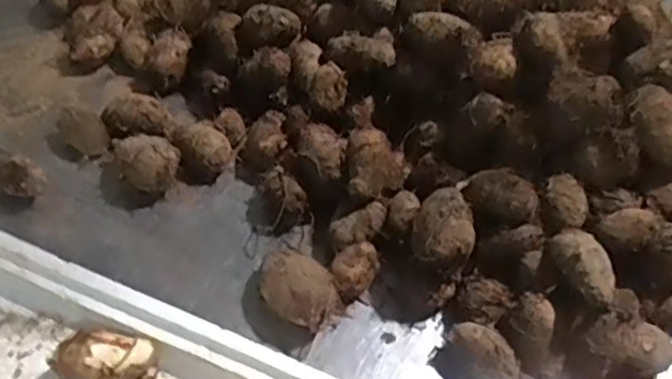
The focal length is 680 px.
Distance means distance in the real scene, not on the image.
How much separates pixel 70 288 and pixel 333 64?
30.8cm

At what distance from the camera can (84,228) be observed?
0.60 meters

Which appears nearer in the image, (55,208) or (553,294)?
(553,294)

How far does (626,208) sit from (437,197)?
5.82 inches

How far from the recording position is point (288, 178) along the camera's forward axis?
0.60 m

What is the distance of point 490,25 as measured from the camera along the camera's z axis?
23.55 inches

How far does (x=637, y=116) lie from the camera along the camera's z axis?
1.773 feet

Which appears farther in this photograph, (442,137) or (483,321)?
(442,137)

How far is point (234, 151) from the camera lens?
670mm

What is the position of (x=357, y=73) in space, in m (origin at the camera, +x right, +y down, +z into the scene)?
(0.021, -0.110, 0.637)

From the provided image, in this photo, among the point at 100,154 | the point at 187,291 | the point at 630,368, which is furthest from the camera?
the point at 100,154

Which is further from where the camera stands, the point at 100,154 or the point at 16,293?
the point at 100,154

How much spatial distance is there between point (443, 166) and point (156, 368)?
291mm

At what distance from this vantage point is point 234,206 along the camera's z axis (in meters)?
0.64

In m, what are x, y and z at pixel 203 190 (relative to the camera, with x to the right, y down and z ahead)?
(-0.127, 0.001, 0.651)

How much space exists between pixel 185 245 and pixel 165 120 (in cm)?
13.1

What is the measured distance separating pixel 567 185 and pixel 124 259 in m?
0.38

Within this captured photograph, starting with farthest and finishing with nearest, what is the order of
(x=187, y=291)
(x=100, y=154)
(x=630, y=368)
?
1. (x=100, y=154)
2. (x=187, y=291)
3. (x=630, y=368)

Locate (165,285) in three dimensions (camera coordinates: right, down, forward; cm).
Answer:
(-14.6, 8.2, 57.6)

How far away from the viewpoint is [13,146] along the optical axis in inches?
26.22

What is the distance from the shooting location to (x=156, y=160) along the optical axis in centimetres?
61.0

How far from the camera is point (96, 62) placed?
72.8cm

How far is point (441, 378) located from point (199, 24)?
0.43 m
